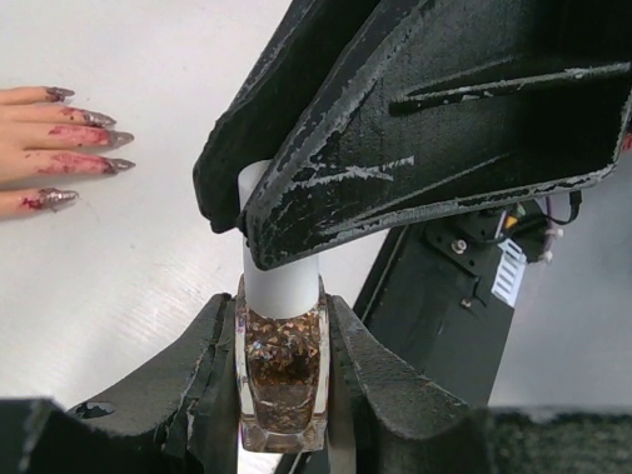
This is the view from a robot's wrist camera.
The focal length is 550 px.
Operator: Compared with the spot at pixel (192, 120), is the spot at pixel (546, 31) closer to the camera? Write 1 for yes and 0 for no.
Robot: 1
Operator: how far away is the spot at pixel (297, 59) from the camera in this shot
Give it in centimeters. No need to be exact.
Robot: 10
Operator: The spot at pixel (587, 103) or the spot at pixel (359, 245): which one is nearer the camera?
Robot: spot at pixel (587, 103)
